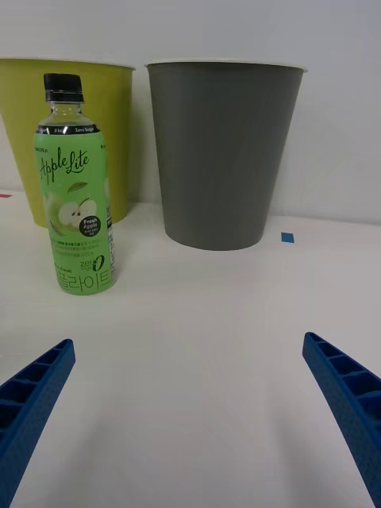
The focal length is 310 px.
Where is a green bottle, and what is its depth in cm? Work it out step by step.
Position in the image: (71, 157)
Endpoints: (64, 74), (81, 295)
Size in the image = sqrt((81 - 64)^2 + (295 - 74)^2) = 222 px
Real size ≈ 20.6 cm
Distance from the camera = focal length * real size / size in the image = 310 * 20.6 / 222 = 28.8 cm
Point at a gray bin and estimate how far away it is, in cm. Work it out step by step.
Position in the image: (220, 147)
Endpoints: (226, 61), (226, 249)
Size in the image = 249 - 61 = 188 px
Real size ≈ 22.8 cm
Distance from the camera = focal length * real size / size in the image = 310 * 22.8 / 188 = 37.6 cm
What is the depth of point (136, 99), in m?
0.53
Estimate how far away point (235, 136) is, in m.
0.36
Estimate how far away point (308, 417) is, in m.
0.21
